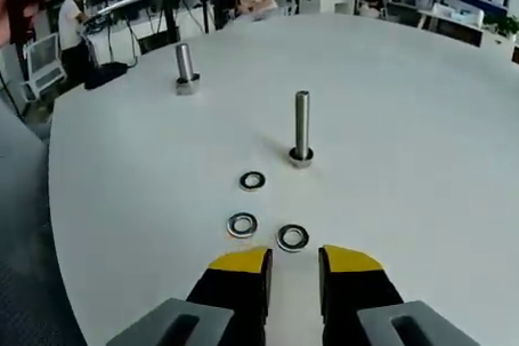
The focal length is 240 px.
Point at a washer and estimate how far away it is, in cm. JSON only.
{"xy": [288, 228], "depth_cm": 14.4}
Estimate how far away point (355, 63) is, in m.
0.405
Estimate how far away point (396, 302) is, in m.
0.062
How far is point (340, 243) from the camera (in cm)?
13.5
